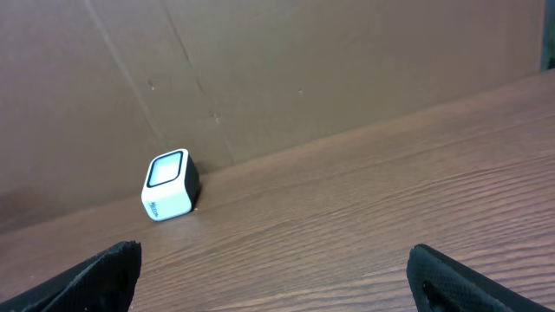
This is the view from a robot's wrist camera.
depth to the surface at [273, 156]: 624 millimetres
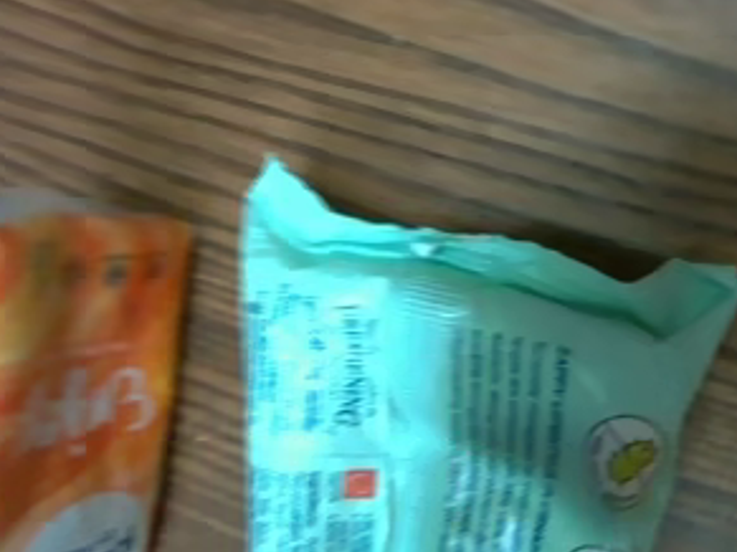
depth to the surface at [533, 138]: 136 millimetres
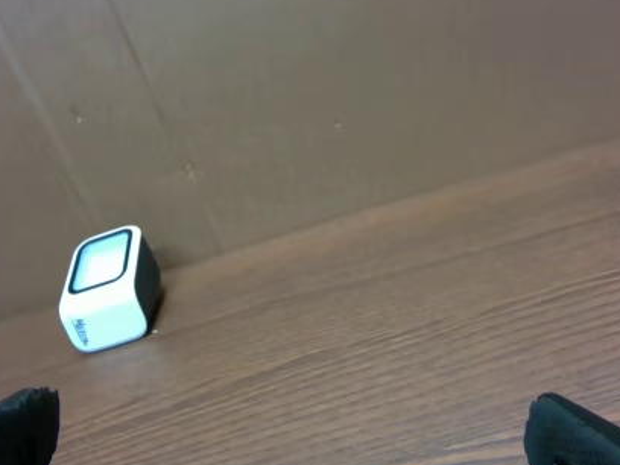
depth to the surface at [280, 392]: 378 millimetres
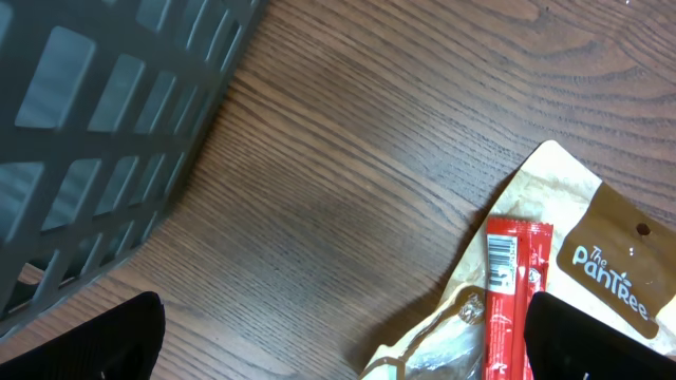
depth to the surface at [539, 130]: 214 millimetres
